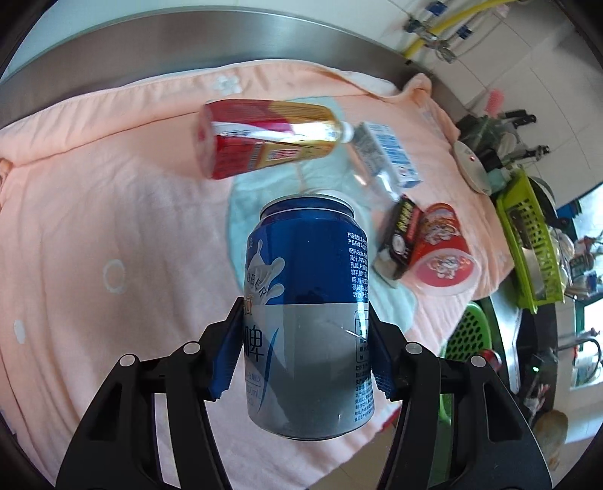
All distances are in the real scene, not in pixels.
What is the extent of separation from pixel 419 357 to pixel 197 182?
219mm

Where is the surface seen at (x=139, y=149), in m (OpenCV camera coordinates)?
(-0.171, -0.099, 0.184)

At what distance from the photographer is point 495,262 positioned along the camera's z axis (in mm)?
406

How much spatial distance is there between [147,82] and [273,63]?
186mm

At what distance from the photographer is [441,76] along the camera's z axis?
0.497 meters

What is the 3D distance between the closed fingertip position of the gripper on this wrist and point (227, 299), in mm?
80

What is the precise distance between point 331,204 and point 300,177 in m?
0.163

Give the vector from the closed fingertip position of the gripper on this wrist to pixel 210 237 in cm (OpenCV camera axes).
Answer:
(-8.0, -4.0, 6.1)

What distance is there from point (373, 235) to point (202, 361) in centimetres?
24.3

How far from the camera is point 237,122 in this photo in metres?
0.163

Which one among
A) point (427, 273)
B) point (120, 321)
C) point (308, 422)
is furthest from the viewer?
point (427, 273)

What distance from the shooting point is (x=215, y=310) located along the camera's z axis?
173 mm

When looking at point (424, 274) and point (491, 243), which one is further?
point (491, 243)

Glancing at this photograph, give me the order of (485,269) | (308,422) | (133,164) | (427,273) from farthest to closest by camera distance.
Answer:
(485,269), (427,273), (133,164), (308,422)

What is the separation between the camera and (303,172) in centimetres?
26.3

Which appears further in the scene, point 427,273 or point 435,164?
point 435,164

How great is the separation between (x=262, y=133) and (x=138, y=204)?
12.9 cm

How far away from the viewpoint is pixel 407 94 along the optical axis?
49.2 cm

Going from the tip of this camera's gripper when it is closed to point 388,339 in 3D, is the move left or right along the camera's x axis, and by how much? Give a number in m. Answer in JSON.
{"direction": "right", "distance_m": 0.034}

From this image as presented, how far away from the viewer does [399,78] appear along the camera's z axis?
18.28 inches

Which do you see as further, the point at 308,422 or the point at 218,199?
the point at 218,199

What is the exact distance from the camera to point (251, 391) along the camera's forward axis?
3.41 inches

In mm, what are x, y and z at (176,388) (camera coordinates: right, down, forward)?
(-39, 45, 54)

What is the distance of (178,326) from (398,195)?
0.270 m

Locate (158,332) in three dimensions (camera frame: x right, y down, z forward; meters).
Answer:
(-0.113, 0.069, 0.147)

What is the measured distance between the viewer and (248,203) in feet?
0.717

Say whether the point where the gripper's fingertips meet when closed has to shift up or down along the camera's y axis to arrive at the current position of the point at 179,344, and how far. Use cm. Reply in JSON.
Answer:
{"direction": "down", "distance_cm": 4.4}
